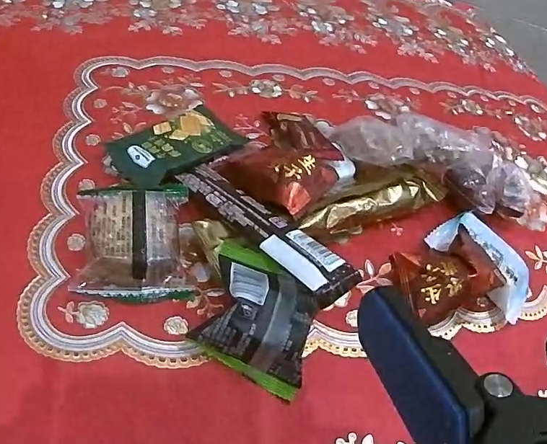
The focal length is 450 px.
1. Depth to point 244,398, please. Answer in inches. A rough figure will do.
8 in
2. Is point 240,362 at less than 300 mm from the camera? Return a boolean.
true
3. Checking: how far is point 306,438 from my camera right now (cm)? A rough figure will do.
20 cm
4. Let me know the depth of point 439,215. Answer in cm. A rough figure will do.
33 cm
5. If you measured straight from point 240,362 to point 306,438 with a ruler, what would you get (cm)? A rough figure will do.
5 cm
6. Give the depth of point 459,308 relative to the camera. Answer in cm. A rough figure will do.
28 cm
